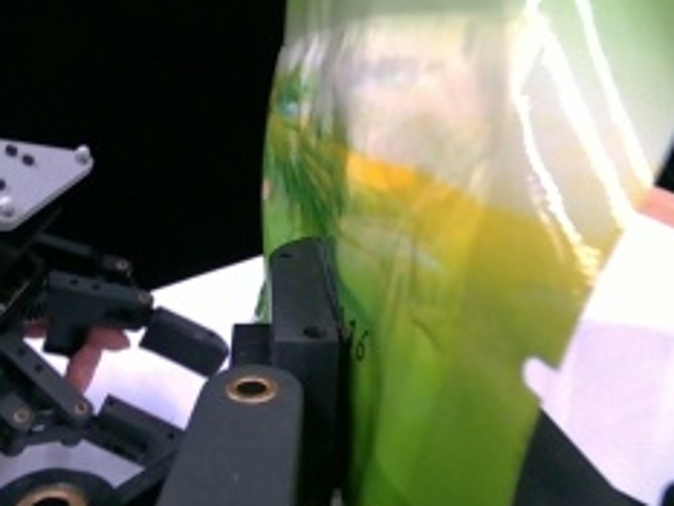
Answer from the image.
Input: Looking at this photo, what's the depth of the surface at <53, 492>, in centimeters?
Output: about 5.7 centimeters
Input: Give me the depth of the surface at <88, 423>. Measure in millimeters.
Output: about 228 millimeters
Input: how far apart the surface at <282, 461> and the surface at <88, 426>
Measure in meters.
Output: about 0.196 meters
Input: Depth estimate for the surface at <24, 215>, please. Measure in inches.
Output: about 8.4 inches
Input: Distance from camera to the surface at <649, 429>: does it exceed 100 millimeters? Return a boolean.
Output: true
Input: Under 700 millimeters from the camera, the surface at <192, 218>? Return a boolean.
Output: false
